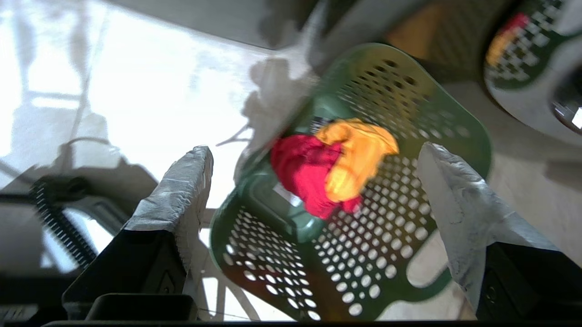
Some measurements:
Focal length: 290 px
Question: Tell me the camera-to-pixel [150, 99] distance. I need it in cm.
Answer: 62.6

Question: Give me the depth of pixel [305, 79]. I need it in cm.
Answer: 69.0

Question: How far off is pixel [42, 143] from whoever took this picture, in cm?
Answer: 59.0

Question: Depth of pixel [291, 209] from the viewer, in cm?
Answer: 72.1

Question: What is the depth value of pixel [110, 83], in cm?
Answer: 60.8

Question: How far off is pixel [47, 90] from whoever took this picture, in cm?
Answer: 58.5

